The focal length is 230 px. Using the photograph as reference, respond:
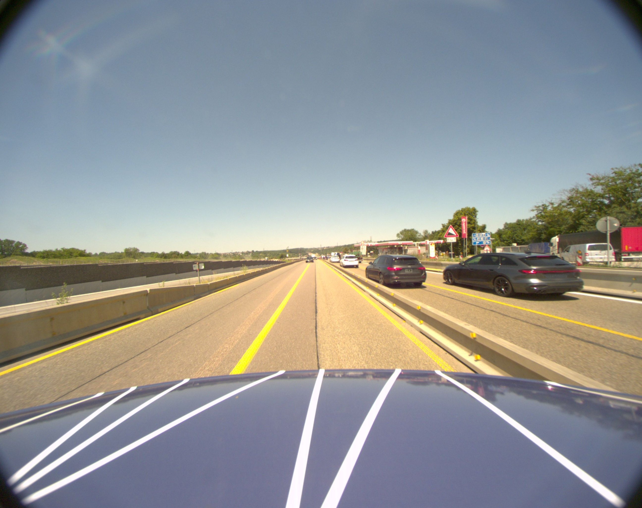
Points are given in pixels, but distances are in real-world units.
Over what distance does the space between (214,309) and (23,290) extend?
4064 centimetres

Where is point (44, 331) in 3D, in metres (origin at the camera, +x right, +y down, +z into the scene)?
(-5.37, 1.44, 4.36)

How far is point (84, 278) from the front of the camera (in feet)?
120

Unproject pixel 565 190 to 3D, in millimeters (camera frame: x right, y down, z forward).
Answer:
(47661, -12894, 44261)

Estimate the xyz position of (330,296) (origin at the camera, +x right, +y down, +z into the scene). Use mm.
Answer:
(344, 1587, 9066)

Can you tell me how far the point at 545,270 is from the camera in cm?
622

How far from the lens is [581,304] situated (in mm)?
6526

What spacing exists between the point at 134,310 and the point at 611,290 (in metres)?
14.0

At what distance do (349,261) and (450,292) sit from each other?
15.1 metres

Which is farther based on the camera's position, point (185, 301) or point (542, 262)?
point (185, 301)

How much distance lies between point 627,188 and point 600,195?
3.64 metres

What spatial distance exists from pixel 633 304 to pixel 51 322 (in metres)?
14.1

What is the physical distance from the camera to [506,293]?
7.10 metres

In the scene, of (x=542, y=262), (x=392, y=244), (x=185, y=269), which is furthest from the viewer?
(x=392, y=244)

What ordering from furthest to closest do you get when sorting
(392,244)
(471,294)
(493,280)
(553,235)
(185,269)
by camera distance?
(392,244) → (185,269) → (553,235) → (471,294) → (493,280)

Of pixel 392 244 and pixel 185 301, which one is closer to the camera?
pixel 185 301

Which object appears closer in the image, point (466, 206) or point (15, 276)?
point (15, 276)

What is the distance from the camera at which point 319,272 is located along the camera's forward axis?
21.2 m

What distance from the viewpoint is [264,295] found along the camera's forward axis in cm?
989

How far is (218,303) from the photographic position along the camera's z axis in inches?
344

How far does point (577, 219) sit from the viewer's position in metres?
37.4

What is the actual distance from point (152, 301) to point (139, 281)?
172 ft

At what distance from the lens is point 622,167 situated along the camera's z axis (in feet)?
120
